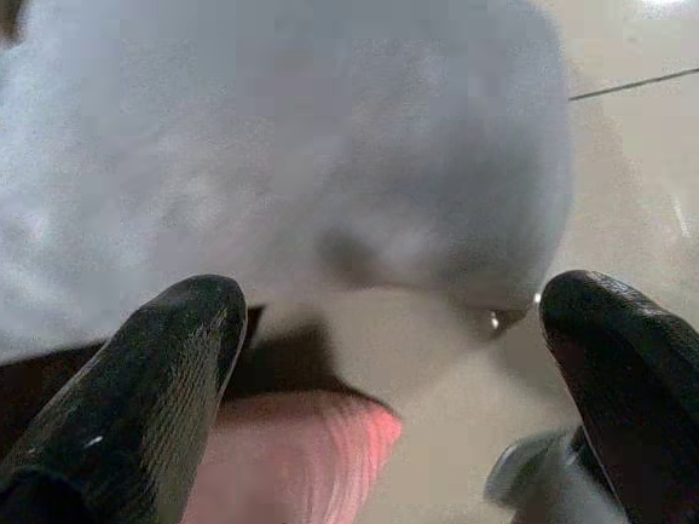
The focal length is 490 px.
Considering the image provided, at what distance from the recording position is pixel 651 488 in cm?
6.9

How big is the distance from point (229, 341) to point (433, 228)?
15.3 cm

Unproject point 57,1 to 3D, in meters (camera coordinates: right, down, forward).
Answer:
(-0.088, -0.078, 0.147)

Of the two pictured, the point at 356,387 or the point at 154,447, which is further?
the point at 356,387

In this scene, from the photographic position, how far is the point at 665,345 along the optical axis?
0.068 metres

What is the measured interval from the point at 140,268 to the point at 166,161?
36 millimetres

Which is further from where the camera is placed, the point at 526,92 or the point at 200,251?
the point at 526,92

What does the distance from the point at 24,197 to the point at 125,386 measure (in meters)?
0.116

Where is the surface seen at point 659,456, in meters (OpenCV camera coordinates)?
(0.042, 0.026, 0.066)

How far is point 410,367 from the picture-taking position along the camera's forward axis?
1.590ft

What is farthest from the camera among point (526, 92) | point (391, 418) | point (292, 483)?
point (391, 418)

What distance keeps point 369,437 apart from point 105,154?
0.369 meters

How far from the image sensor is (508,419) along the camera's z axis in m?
0.454

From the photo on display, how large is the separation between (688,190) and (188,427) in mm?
471

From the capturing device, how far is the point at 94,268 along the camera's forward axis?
15.7cm

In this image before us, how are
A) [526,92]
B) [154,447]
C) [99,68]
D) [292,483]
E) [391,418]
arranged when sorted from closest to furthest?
[154,447], [99,68], [526,92], [292,483], [391,418]

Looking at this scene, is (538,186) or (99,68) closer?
(99,68)

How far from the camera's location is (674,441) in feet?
0.207

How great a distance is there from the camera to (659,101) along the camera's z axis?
42.1 centimetres

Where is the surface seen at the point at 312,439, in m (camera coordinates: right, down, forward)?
(-0.029, 0.140, 0.389)

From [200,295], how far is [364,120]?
123mm

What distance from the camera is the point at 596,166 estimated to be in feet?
1.432

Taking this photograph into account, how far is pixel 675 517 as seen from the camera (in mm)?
65
